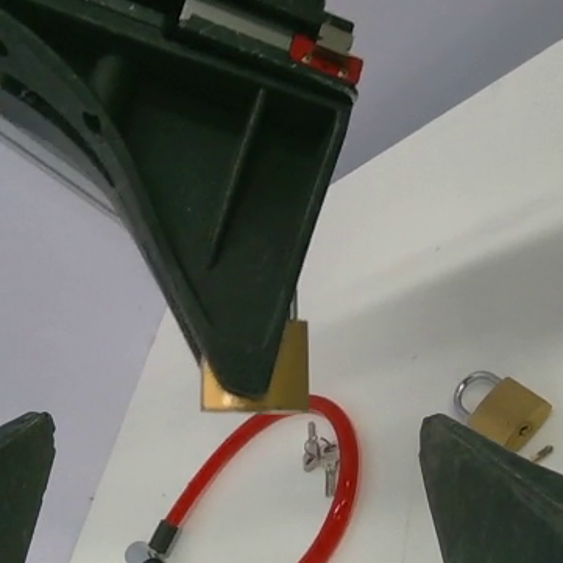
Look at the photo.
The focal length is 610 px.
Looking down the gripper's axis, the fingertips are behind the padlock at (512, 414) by 9.4 centimeters.
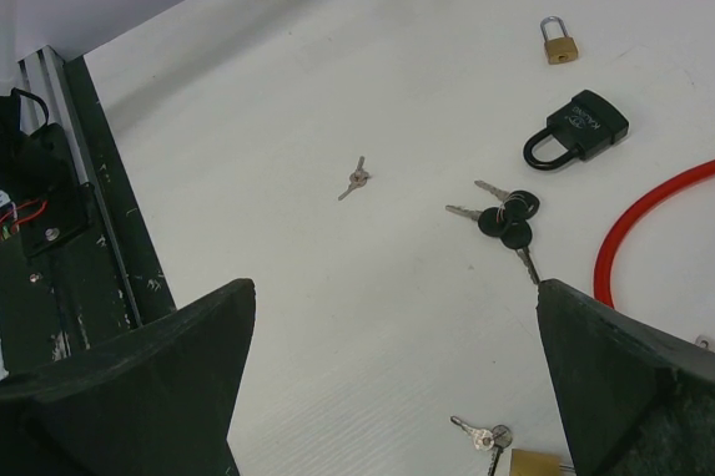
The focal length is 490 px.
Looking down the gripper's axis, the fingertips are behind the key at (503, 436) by 2.5 centimeters.
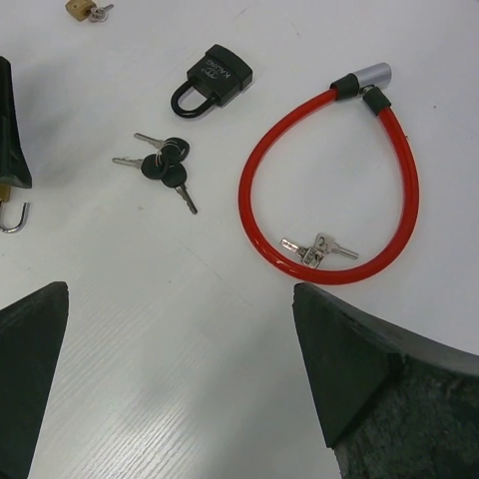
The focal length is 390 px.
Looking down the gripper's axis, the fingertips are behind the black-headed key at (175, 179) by 21.9 centimeters.
